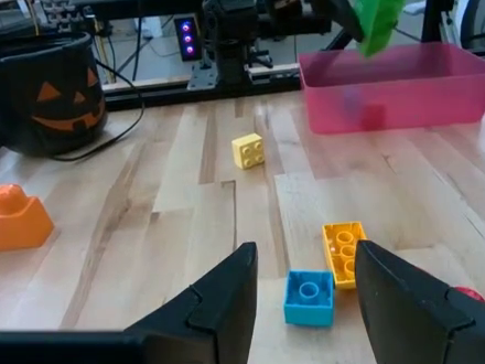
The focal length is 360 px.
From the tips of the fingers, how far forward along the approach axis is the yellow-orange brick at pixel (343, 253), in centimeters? Around 14.0 centimeters to go.
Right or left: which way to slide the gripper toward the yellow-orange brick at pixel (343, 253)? The answer is right.
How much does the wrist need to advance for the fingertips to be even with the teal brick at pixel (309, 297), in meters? 0.102 meters from the fingertips.
